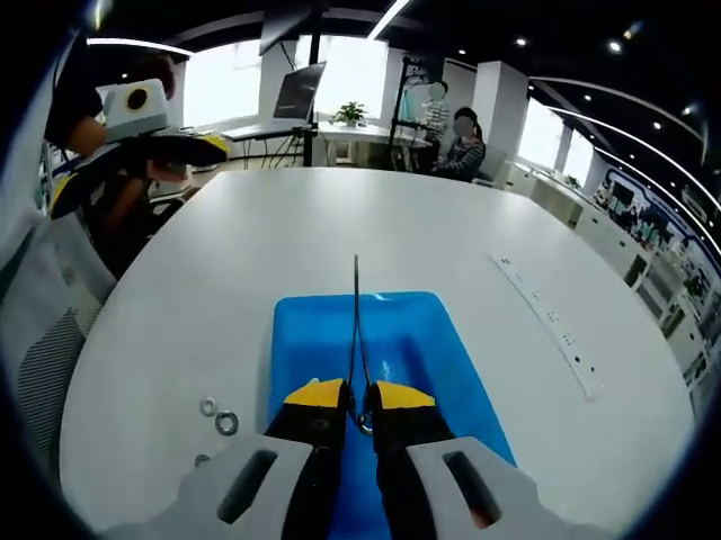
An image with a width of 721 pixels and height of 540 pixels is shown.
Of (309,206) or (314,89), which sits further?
(314,89)

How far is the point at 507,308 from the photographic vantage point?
253mm

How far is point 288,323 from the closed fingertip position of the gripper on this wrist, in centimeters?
7.0

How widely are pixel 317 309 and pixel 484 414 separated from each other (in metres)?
0.13

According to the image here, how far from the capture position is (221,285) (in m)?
0.23

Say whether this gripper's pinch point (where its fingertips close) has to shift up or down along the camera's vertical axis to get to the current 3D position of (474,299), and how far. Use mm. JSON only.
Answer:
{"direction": "up", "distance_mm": 32}

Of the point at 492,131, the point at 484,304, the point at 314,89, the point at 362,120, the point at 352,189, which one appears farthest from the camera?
the point at 492,131

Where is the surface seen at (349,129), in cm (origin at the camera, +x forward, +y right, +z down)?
(214.9, -12.4, -151.0)

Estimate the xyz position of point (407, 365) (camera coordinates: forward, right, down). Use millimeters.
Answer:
(184, 38, 75)

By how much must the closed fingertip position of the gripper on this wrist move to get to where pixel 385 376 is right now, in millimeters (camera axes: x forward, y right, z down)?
(49, 15, 18)

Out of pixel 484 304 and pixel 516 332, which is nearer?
pixel 516 332

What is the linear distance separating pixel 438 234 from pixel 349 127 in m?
2.61

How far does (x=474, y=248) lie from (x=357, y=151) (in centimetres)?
263.8

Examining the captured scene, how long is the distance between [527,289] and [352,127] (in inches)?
109.72

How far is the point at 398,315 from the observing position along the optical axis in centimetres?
18.7

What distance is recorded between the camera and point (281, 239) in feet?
1.05

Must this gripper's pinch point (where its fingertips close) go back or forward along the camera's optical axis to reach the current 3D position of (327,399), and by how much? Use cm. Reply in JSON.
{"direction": "back", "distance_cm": 3.9}

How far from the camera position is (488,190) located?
72.9 cm

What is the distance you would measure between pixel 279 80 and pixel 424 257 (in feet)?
14.93

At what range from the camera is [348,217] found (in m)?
0.39

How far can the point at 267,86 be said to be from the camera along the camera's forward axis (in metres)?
2.97

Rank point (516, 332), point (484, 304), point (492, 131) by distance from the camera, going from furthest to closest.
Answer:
point (492, 131) → point (484, 304) → point (516, 332)

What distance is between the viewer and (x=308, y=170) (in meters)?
0.62

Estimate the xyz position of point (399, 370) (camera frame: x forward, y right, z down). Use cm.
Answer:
(18.0, 3.0, 7.7)

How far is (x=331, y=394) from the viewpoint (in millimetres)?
92

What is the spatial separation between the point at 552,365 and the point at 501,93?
437.8 cm

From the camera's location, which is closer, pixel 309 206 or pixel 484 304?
pixel 484 304
